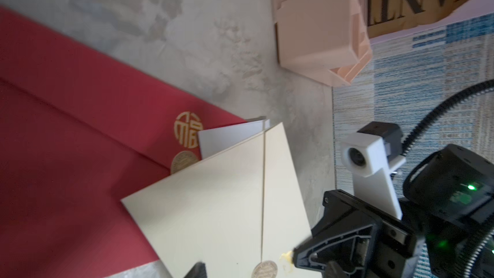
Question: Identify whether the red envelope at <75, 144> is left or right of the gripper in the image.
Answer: left

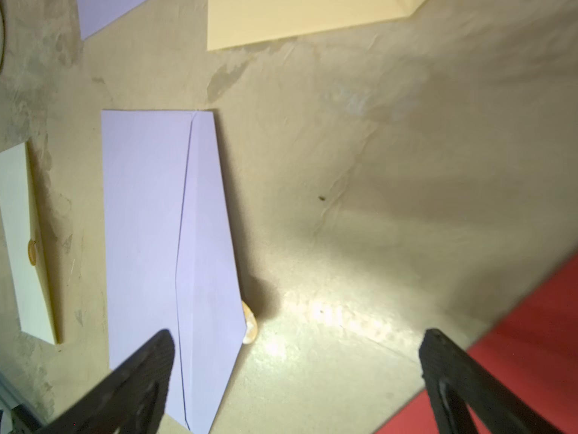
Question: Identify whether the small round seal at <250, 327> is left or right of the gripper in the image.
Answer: left

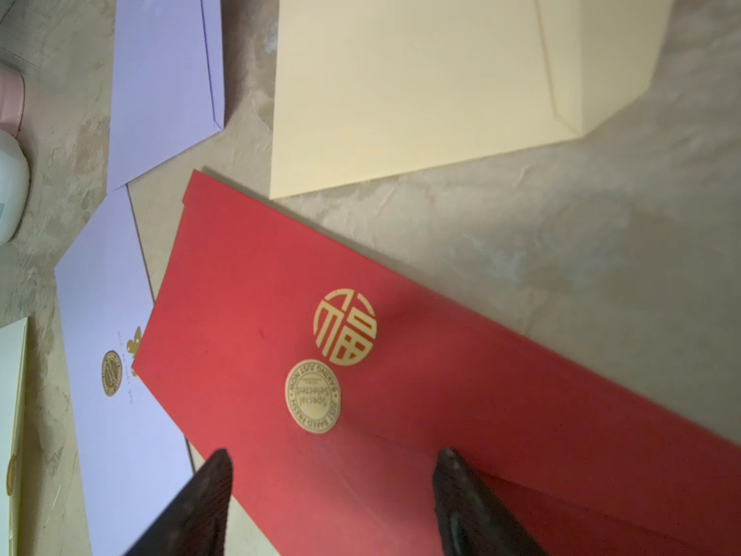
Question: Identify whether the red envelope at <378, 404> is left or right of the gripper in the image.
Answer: right

